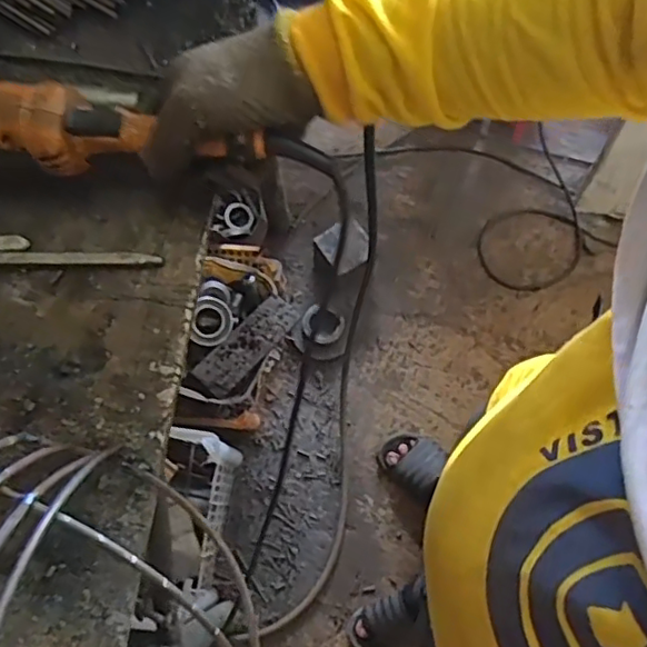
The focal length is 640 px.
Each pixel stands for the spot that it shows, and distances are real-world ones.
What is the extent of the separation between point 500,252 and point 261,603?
2.819 feet

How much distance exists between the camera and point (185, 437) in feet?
3.48

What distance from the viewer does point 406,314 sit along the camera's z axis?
1.36 metres

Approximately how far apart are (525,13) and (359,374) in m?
1.03

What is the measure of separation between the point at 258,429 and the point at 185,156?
930 millimetres

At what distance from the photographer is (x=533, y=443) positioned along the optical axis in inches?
12.82

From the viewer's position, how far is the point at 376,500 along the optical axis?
1257mm

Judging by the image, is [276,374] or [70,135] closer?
[70,135]

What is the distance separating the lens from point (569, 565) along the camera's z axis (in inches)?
10.77

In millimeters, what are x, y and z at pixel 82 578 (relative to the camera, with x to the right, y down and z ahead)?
(-149, 158, 396)

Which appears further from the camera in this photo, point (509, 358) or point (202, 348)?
point (509, 358)

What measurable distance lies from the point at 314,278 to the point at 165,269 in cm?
86.7

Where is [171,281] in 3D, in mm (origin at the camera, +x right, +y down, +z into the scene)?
(-109, -30, 459)

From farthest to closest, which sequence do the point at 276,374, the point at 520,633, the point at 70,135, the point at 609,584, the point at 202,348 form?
1. the point at 276,374
2. the point at 202,348
3. the point at 70,135
4. the point at 520,633
5. the point at 609,584

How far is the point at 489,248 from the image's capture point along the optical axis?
1.38 m

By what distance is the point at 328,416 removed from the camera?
4.276 ft

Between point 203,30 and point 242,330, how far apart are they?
2.291ft

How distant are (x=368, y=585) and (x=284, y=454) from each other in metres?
0.29

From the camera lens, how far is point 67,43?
20.34 inches

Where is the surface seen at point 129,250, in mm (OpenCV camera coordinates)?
(-141, -53, 465)

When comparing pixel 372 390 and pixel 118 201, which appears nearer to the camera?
pixel 118 201

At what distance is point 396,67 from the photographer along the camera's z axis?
14.78 inches

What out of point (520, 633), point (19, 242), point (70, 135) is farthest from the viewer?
point (19, 242)
